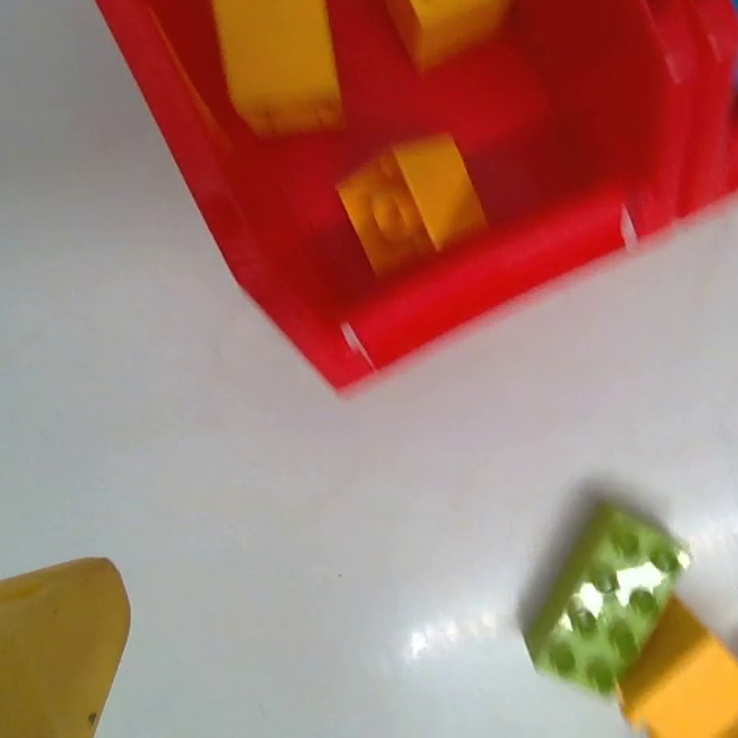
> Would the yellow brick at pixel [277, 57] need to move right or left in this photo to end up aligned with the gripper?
right
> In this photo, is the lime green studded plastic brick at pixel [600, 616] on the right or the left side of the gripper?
right
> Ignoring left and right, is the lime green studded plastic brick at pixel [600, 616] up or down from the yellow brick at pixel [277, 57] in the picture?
down
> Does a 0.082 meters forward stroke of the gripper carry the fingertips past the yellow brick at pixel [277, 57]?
no
